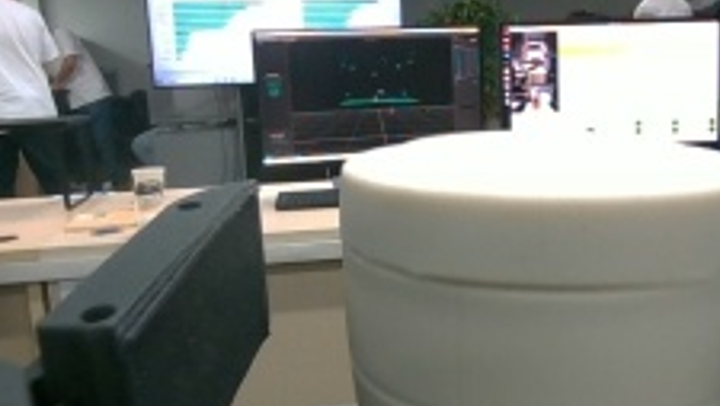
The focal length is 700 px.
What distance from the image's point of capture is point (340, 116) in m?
1.746

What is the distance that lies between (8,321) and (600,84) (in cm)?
143.0

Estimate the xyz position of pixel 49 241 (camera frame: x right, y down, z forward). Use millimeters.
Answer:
(-587, 72, 1437)

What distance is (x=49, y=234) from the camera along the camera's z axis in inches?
58.15

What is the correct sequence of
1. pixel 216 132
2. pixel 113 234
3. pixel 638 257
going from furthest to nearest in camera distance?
pixel 216 132 → pixel 113 234 → pixel 638 257

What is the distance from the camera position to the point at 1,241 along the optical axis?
1450 mm

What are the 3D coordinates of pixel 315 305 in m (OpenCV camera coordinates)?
(-0.084, 0.206, 1.442)

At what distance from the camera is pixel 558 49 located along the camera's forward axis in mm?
1775

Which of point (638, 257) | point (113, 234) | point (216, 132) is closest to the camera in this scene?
point (638, 257)

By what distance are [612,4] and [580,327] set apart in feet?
20.556

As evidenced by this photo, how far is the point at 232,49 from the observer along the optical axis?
12.849ft

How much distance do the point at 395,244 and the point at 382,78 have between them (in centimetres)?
169.3

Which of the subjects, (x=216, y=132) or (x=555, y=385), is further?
(x=216, y=132)

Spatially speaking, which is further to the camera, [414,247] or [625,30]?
[625,30]

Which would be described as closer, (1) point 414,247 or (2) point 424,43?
(1) point 414,247

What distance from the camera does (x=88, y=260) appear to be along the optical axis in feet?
4.484

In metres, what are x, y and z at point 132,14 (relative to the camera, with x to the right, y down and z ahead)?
(-1.740, -1.476, 5.637)

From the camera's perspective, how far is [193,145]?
4.560m

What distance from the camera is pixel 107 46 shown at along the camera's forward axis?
18.689 feet

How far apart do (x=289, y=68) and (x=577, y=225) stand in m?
1.675

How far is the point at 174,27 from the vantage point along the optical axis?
386.0 centimetres

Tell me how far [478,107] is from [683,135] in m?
0.557
